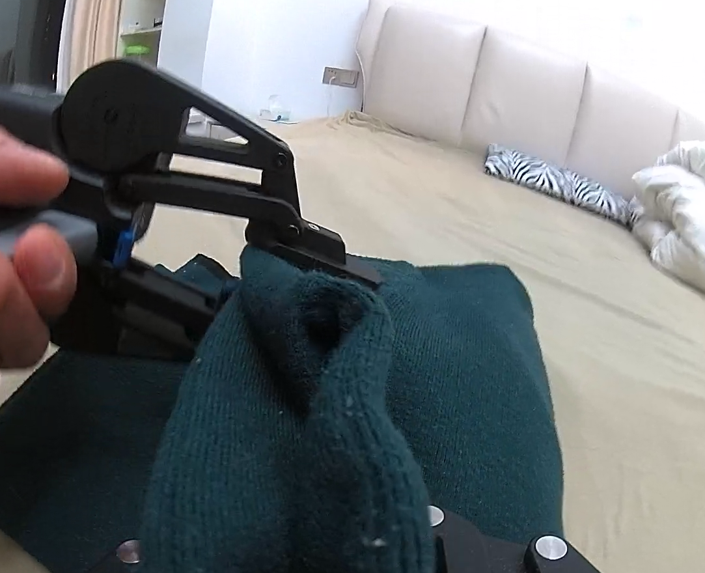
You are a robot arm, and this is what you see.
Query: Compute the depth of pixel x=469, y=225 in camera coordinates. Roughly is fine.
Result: ~22 inches
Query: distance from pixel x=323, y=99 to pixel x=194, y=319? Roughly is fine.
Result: ~74 inches
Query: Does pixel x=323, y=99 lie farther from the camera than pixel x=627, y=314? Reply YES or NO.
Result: YES
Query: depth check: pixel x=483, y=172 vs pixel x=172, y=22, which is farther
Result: pixel x=172, y=22
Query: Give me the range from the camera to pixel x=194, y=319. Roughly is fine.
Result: ~5 inches
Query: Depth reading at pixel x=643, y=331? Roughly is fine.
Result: ~16 inches
